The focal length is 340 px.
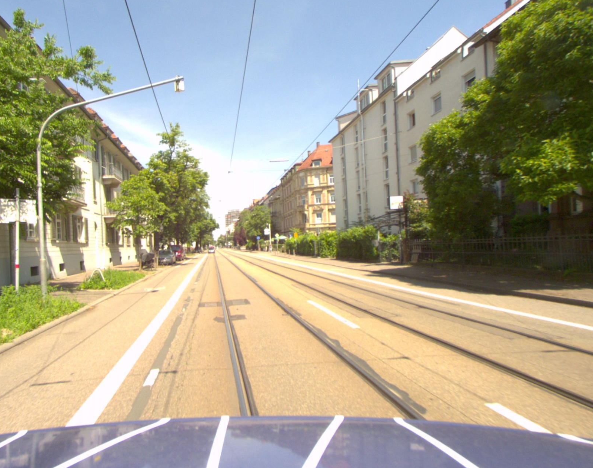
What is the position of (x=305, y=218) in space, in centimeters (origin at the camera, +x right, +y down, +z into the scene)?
(82, -300, 6871)

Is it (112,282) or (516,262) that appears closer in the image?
(112,282)

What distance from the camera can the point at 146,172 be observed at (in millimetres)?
24221

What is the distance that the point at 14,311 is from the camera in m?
6.86

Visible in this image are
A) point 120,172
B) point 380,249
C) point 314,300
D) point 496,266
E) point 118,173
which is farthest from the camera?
point 118,173

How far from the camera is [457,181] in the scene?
1430cm

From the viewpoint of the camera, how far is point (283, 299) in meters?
9.77

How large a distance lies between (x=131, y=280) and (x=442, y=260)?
1536cm

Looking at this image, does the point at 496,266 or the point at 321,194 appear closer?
the point at 496,266

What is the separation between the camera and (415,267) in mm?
19352

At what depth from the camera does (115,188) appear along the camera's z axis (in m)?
27.7

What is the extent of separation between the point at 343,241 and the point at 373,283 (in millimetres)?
16903

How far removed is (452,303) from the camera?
30.7ft

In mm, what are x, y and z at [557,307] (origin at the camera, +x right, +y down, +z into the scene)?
(5787, 1744, 9181)

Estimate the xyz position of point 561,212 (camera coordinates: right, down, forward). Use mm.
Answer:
(11216, -856, 17733)

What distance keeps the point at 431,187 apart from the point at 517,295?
6292 millimetres

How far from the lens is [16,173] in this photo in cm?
789

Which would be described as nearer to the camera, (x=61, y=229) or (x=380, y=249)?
(x=61, y=229)

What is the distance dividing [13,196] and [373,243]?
69.4 feet

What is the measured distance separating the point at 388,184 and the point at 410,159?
15.1 ft

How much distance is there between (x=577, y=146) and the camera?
34.8 ft

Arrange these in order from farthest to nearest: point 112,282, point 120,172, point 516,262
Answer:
point 120,172 → point 516,262 → point 112,282

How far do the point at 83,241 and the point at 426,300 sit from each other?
2058 cm
